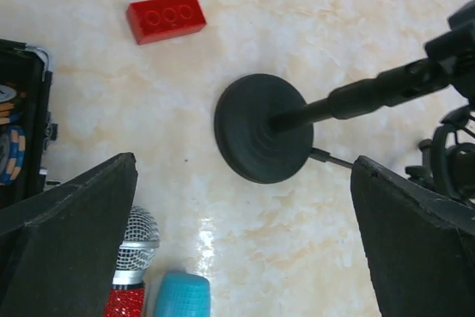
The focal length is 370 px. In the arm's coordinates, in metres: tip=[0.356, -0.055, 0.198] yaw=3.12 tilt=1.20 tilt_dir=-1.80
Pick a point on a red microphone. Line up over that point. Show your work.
Red microphone: pixel (136, 253)
Where the gripper would land: (134, 194)
Offset right in the image ~ -0.006 m
Offset up in the image ~ -0.043 m
Image right, in the arm's axes = (cos(yaw), sin(yaw)) = (cos(3.12), sin(3.12)) = (-1.000, 0.022)
Image up, in the arm's axes = (-sin(yaw), cos(yaw)) = (-0.022, -1.000)
Move = offset right * image right + offset up * image up = -0.006 * (-1.000, 0.022) + (-0.043) * (-0.022, -1.000) = (0.007, 0.043) m
Target = tip + move = (0.356, -0.055) + (0.007, 0.043) = (0.363, -0.012) m
Distance to move = sqrt(0.007**2 + 0.043**2) = 0.044 m
Already lined up (within 0.02 m)? 0.044 >= 0.02, so no
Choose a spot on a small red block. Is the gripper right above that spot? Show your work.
Small red block: pixel (164, 18)
Where the gripper would land: (134, 194)
Offset right in the image ~ 0.006 m
Offset up in the image ~ 0.150 m
Image right, in the arm's axes = (cos(yaw), sin(yaw)) = (cos(3.12), sin(3.12)) = (-1.000, 0.022)
Image up, in the arm's axes = (-sin(yaw), cos(yaw)) = (-0.022, -1.000)
Move = offset right * image right + offset up * image up = 0.006 * (-1.000, 0.022) + 0.150 * (-0.022, -1.000) = (-0.009, -0.150) m
Target = tip + move = (0.356, -0.055) + (-0.009, -0.150) = (0.347, -0.205) m
Distance to move = sqrt((-0.009)**2 + (-0.150)**2) = 0.150 m
Lined up (within 0.02 m)? 0.150 >= 0.02, so no
